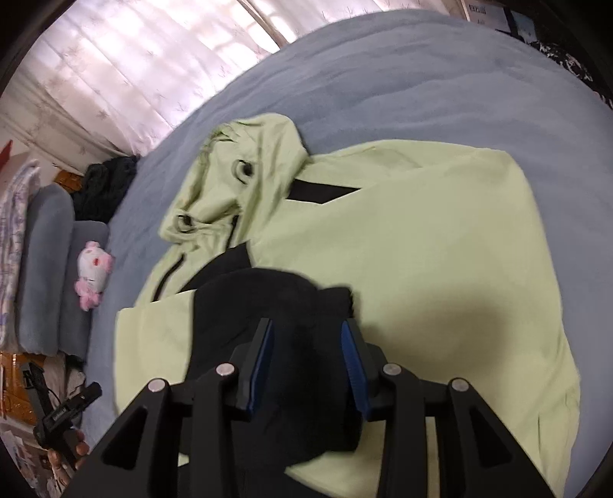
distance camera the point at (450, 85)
20.5 cm
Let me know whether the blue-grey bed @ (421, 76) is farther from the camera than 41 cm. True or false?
false
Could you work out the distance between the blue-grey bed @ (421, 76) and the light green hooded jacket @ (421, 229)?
27.8 cm
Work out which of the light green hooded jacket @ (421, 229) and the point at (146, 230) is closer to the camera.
the light green hooded jacket @ (421, 229)
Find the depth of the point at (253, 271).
20.3 cm
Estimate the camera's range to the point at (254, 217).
25.2 cm
